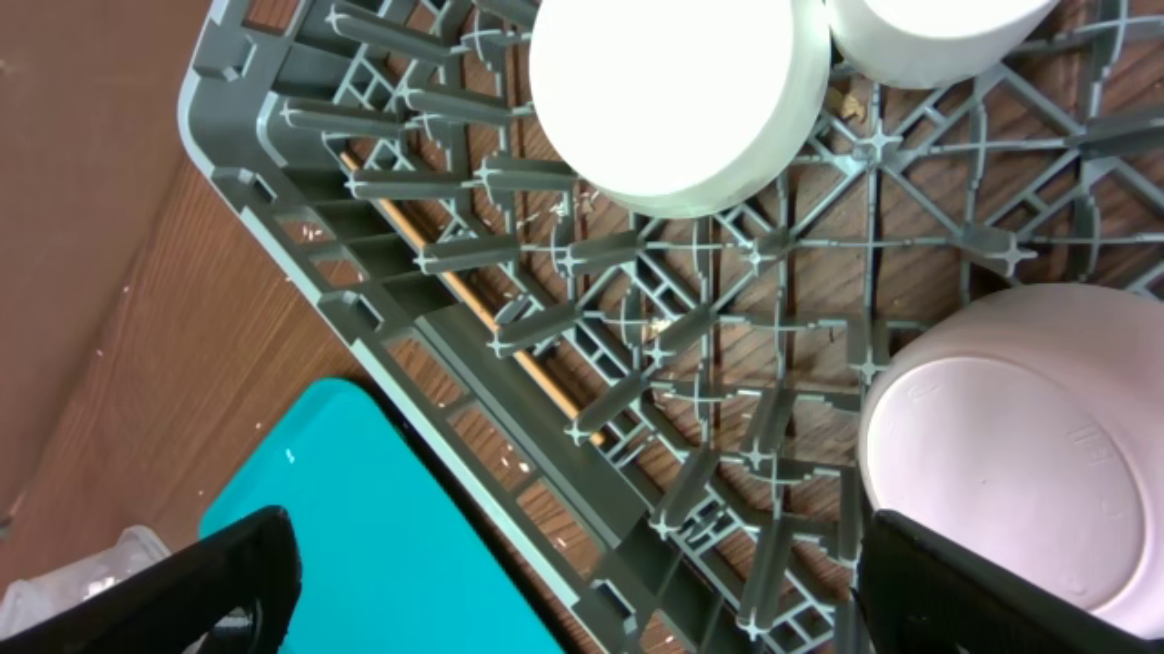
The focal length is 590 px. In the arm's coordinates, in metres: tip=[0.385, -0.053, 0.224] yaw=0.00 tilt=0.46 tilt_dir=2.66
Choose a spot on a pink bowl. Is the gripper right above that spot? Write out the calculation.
Pink bowl: pixel (1012, 453)
Going straight down, the gripper lands at: (761, 305)
Offset right in the image ≈ 0.087 m
Offset up in the image ≈ -0.022 m
Image right, in the arm's axes = (cos(yaw), sin(yaw)) = (cos(0.00), sin(0.00)) = (1.000, 0.000)
Image up, in the arm's axes = (-sin(yaw), cos(yaw)) = (0.000, 1.000)
Move = offset right * image right + offset up * image up = 0.087 * (1.000, 0.000) + (-0.022) * (0.000, 1.000) = (0.087, -0.022) m
Target = tip + move = (0.385, -0.053) + (0.087, -0.022) = (0.472, -0.075) m
Length of the move = sqrt(0.087^2 + (-0.022)^2) = 0.090 m
Lined up (within 0.02 m)? 0.090 >= 0.02, so no
